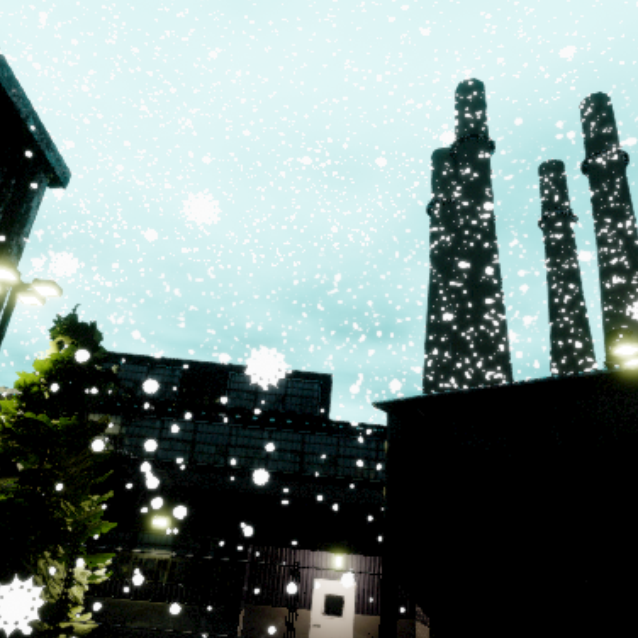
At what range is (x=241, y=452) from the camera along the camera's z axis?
63.9ft

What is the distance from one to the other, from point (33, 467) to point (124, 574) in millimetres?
4937

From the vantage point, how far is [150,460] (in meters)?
19.1

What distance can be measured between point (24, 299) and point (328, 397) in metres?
12.1

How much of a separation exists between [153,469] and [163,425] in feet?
5.10

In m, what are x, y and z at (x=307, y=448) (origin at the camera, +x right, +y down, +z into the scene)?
(-0.40, 4.62, 19.63)

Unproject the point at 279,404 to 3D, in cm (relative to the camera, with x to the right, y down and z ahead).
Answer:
(-170, 361, 2325)

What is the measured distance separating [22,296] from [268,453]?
9.58 m

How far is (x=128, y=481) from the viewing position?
61.6ft

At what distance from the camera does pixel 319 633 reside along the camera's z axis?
19.1m

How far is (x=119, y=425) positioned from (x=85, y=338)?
4233 millimetres

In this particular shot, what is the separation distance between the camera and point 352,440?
1983 centimetres

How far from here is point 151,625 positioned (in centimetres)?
1721

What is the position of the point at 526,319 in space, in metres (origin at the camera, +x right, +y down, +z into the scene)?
(1.91, 0.00, 4.98)

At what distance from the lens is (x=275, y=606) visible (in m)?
19.3

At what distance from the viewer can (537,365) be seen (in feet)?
34.7

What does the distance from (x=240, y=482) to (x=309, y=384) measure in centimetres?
596

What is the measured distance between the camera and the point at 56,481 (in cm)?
1505
